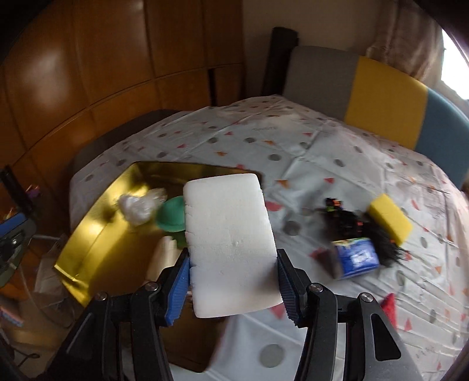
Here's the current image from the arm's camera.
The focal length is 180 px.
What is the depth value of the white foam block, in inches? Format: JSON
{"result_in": 4.3}
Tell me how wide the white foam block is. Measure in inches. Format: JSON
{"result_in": 2.1}
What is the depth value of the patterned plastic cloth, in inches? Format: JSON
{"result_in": 15.7}
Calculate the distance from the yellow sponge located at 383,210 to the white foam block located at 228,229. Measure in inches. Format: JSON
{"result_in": 12.2}
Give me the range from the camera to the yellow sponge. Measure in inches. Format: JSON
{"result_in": 9.7}
